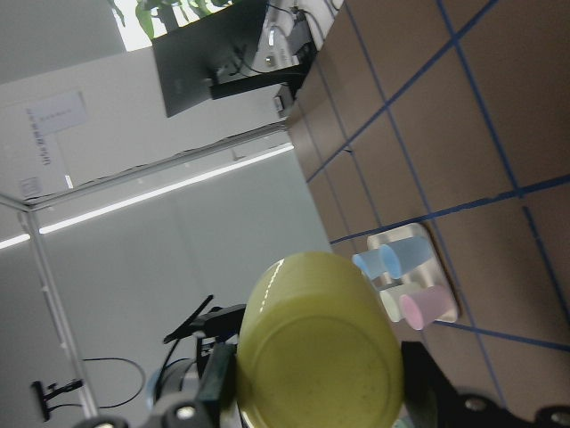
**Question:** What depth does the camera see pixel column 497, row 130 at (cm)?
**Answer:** 49.2 cm.

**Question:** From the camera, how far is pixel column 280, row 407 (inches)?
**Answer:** 5.4 in.

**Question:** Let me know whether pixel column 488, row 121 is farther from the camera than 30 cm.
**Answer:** Yes.

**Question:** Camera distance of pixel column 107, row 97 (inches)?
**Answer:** 96.0 in.

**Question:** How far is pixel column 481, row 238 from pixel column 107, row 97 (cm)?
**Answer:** 240.0 cm.

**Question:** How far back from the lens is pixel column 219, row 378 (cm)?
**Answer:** 12.9 cm.

